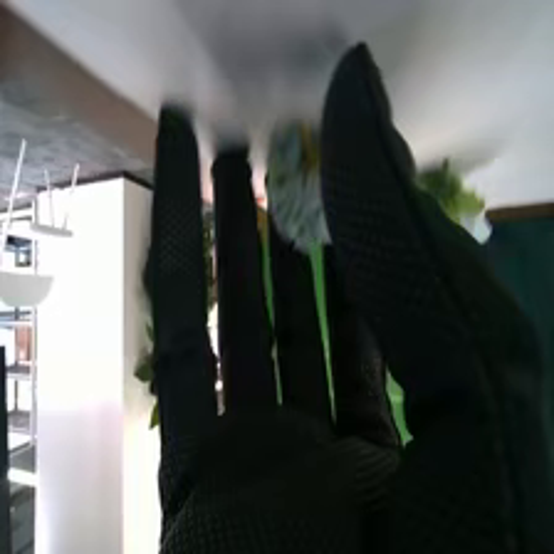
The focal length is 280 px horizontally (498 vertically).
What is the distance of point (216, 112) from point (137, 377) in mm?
3114

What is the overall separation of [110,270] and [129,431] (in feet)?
2.967

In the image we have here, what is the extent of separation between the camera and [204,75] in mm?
88

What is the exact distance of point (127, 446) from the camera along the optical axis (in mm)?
2684

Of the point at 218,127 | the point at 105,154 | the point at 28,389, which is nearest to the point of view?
the point at 218,127

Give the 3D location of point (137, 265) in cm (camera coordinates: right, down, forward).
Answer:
(-145.2, -5.3, 283.9)

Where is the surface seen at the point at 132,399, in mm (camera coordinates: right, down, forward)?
(-1459, 693, 2751)

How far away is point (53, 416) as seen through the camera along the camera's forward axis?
2.762m

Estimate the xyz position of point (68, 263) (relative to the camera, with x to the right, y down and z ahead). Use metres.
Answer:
(-2.123, -0.066, 2.779)

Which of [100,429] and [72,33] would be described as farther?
[100,429]

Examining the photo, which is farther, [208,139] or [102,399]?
[102,399]

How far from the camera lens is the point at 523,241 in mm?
557

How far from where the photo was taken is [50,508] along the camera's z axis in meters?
2.716

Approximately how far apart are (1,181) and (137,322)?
128.9 cm

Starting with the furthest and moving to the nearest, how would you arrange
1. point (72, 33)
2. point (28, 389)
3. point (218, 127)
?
point (28, 389) → point (218, 127) → point (72, 33)

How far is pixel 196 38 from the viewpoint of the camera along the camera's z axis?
76 millimetres

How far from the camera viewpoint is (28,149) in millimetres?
2083

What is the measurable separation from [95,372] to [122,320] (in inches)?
15.92

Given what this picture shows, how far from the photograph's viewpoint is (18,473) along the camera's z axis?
2.879m

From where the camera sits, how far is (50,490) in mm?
2726

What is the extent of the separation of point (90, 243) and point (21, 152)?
0.729 meters

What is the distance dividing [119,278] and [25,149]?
89.5 cm
